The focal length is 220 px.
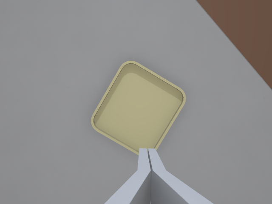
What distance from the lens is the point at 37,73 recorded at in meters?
0.310

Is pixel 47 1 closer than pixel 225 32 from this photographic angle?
Yes

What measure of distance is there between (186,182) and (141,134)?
0.101 meters

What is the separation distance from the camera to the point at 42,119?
1.038 ft

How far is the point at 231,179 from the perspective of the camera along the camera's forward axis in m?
0.324

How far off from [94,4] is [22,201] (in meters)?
0.311

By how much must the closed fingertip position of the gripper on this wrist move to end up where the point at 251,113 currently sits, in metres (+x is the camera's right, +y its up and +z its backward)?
(0.163, 0.021, -0.185)

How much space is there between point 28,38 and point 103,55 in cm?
10.9

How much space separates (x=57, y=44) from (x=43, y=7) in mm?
55

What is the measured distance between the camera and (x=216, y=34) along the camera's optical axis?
1.004 ft

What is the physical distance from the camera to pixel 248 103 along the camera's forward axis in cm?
31.4

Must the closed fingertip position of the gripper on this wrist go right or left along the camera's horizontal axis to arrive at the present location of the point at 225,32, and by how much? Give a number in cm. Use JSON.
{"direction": "right", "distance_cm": 49.1}

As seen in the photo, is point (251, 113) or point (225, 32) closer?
point (251, 113)

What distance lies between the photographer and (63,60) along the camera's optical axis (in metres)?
0.309

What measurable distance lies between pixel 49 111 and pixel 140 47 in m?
0.162

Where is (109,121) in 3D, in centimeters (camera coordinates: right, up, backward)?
(-3.8, -2.9, -31.3)

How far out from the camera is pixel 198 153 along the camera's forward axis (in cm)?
32.1

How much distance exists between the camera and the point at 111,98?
31.1cm

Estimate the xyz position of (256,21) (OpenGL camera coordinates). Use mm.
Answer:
(670, 446, -1193)

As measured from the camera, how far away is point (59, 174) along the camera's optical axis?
32.3cm

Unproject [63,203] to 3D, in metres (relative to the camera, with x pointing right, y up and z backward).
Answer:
(-0.109, -0.154, -0.327)

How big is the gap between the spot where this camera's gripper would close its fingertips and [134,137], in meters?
0.185

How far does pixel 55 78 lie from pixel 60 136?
3.33 inches
